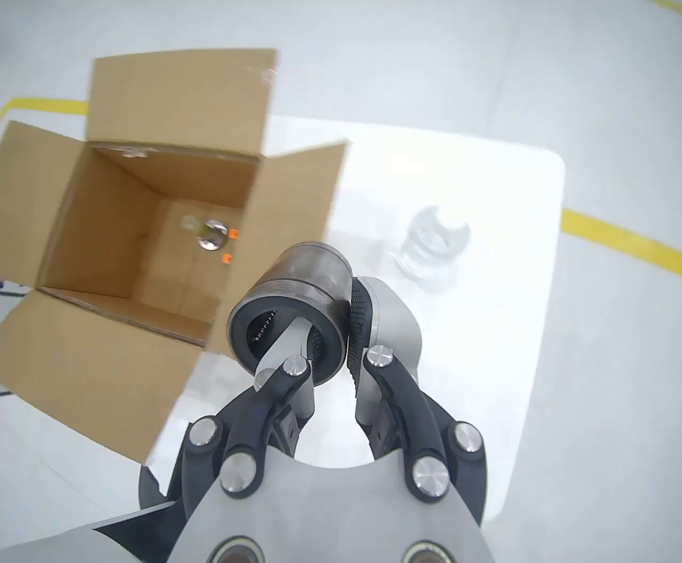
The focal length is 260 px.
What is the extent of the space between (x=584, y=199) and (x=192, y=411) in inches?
57.69

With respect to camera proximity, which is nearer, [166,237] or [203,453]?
[203,453]

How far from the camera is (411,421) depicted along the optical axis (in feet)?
0.238

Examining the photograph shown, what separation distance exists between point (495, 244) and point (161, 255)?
0.599m

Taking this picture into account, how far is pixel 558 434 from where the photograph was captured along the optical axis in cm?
86.2

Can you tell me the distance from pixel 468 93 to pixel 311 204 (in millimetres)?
1333

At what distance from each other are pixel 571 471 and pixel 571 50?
181.4cm

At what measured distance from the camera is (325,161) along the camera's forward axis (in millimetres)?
260

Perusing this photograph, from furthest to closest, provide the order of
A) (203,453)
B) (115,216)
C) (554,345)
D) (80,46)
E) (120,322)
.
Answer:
(80,46)
(554,345)
(115,216)
(120,322)
(203,453)

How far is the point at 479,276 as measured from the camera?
40.2 cm

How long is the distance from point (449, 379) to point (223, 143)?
17.80 inches

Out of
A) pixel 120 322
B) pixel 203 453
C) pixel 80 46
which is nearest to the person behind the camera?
pixel 203 453

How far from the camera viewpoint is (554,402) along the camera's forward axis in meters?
0.882

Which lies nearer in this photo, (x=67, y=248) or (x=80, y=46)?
(x=67, y=248)

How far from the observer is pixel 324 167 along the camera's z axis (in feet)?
0.850

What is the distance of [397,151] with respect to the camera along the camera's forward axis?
1.472 ft

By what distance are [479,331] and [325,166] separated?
1.073 ft

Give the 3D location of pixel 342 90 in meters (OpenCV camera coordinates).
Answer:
(0.044, -0.959, 1.197)

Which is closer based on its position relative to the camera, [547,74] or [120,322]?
[120,322]

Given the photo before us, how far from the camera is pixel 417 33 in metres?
1.183

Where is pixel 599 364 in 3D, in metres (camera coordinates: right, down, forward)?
(0.956, 0.266, 0.873)

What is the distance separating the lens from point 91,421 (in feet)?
0.893

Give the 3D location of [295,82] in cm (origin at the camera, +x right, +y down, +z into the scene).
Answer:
(-19.1, -103.0, 122.8)
